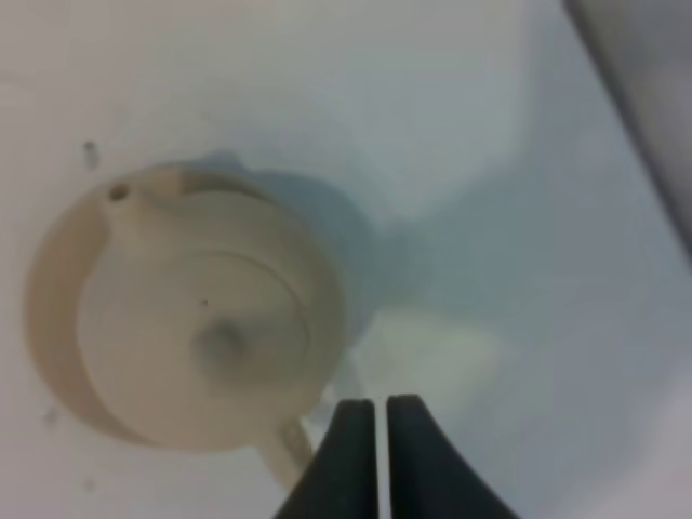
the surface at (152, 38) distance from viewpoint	24.2 centimeters.
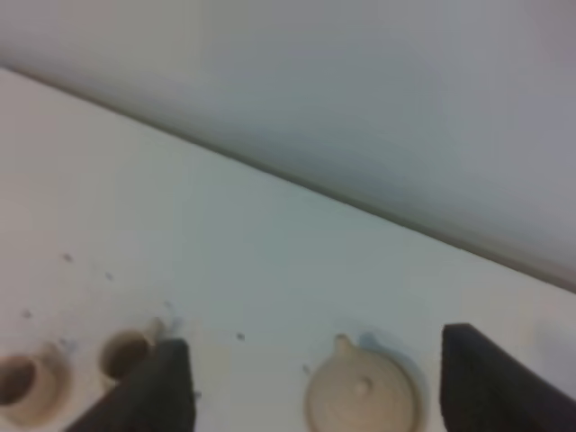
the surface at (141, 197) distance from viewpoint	65.4 centimeters.
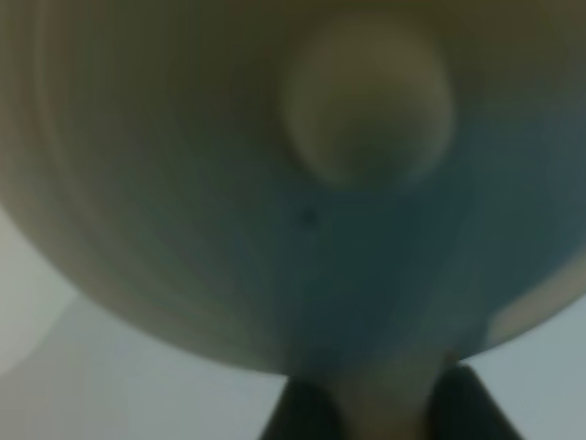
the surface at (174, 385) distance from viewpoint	62.2 centimeters.
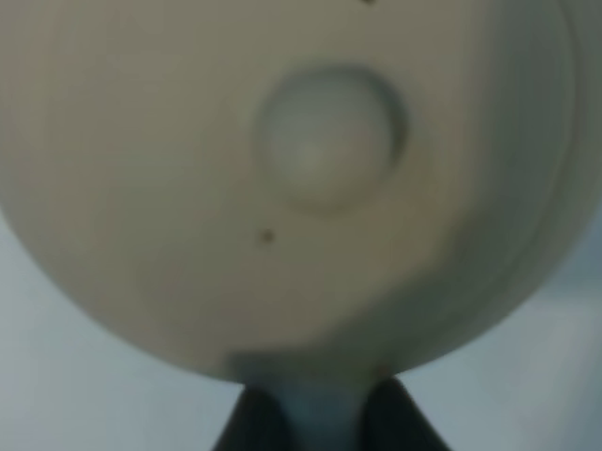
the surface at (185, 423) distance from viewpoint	26.6 centimeters.
